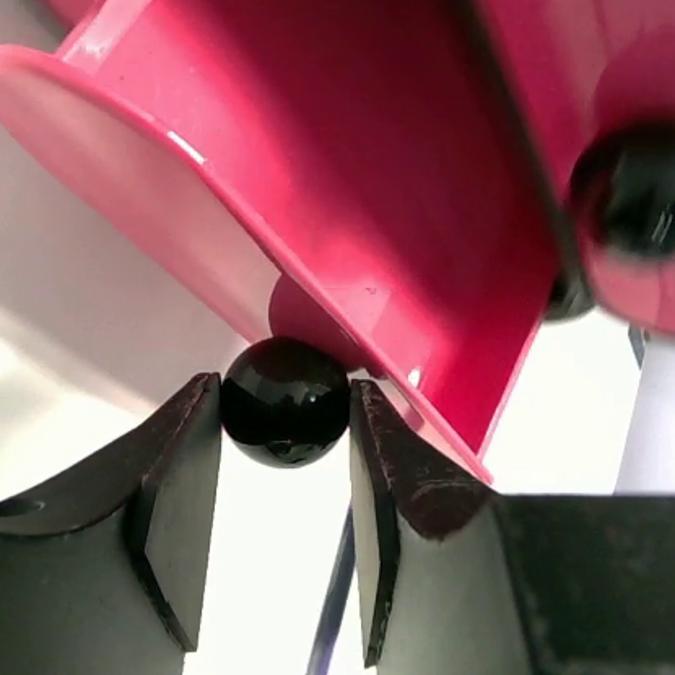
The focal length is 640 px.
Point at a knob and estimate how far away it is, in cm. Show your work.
Pixel: (282, 391)
Edge pixels: (226, 374), (342, 433)
Size in the image = sqrt((342 - 226)^2 + (433 - 374)^2) = 130 px
True size ≈ 3.0 cm
Distance = focal length * true size / size in the image = 640 * 3.0 / 130 = 14.8 cm
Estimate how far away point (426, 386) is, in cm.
22.7
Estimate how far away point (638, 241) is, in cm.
12.8
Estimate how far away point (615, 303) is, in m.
0.194
